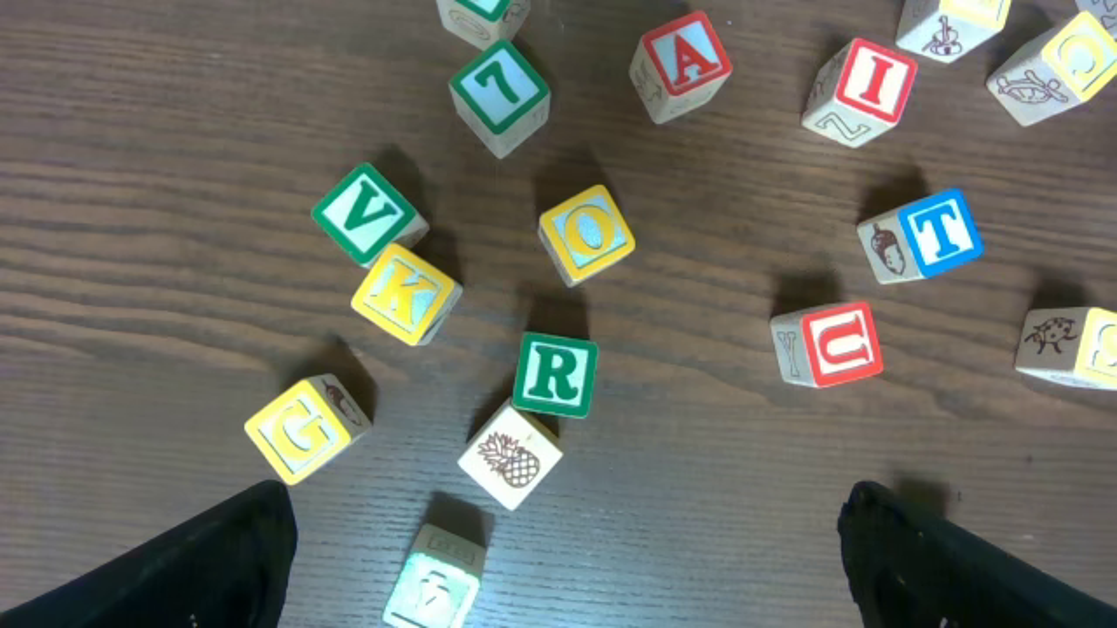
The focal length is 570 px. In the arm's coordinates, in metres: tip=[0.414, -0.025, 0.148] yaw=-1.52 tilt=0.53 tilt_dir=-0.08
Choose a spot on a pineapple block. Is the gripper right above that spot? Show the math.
Pineapple block: at (513, 454)
Going straight down, the gripper lands at: (534, 423)
Offset right in the picture: about -0.008 m
Offset up in the picture: about -0.012 m
Picture right, in the arm's axes = (cos(yaw), sin(yaw)) = (cos(-1.52), sin(-1.52)) = (0.051, -0.999)
Picture up, in the arm's axes = (-sin(yaw), cos(yaw)) = (0.999, 0.051)
Move = offset right * picture right + offset up * picture up = -0.008 * (0.051, -0.999) + (-0.012) * (0.999, 0.051) = (-0.012, 0.007) m
New position = tip + move = (0.414, -0.025) + (-0.012, 0.007) = (0.402, -0.018) m
Length of the move = sqrt((-0.012)^2 + 0.007^2) = 0.014 m
Lined up (within 0.02 m)? 0.014 < 0.02, so yes
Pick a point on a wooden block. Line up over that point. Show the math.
Wooden block: at (304, 428)
Going straight down, the gripper lands at: (534, 423)
Offset right in the picture: about -0.087 m
Offset up in the picture: about -0.003 m
Picture right, in the arm's axes = (cos(yaw), sin(yaw)) = (cos(-1.52), sin(-1.52)) = (0.051, -0.999)
Picture up, in the arm's axes = (-sin(yaw), cos(yaw)) = (0.999, 0.051)
Move = offset right * picture right + offset up * picture up = -0.087 * (0.051, -0.999) + (-0.003) * (0.999, 0.051) = (-0.007, 0.087) m
New position = tip + move = (0.414, -0.025) + (-0.007, 0.087) = (0.407, 0.062) m
Length of the move = sqrt((-0.007)^2 + 0.087^2) = 0.087 m
Lined up before the move (within 0.02 m)? 0.087 >= 0.02, so no
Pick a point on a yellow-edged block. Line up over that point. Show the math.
Yellow-edged block: at (587, 238)
Going straight down, the gripper lands at: (534, 423)
Offset right in the picture: about 0.020 m
Offset up in the picture: about 0.072 m
Picture right, in the arm's axes = (cos(yaw), sin(yaw)) = (cos(-1.52), sin(-1.52)) = (0.051, -0.999)
Picture up, in the arm's axes = (-sin(yaw), cos(yaw)) = (0.999, 0.051)
Move = offset right * picture right + offset up * picture up = 0.020 * (0.051, -0.999) + 0.072 * (0.999, 0.051) = (0.073, -0.016) m
New position = tip + move = (0.414, -0.025) + (0.073, -0.016) = (0.487, -0.041) m
Length of the move = sqrt(0.073^2 + (-0.016)^2) = 0.075 m
Lined up before the move (within 0.02 m)? 0.075 >= 0.02, so no
